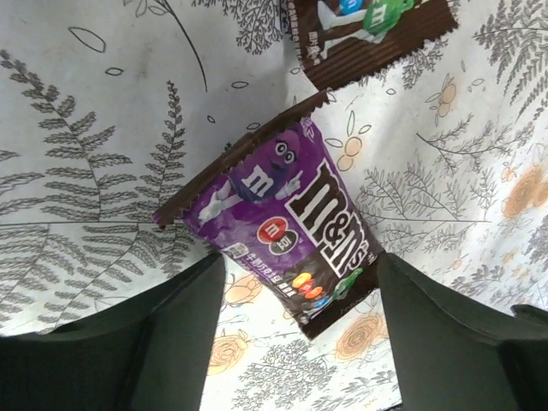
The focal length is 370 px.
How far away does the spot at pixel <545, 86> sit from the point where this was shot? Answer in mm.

Approx. 215 millimetres

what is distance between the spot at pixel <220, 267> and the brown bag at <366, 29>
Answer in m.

Approx. 0.097 metres

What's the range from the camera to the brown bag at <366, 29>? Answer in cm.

Approx. 11.5 centimetres

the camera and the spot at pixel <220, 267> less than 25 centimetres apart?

Yes

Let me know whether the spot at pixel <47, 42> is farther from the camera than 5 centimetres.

Yes

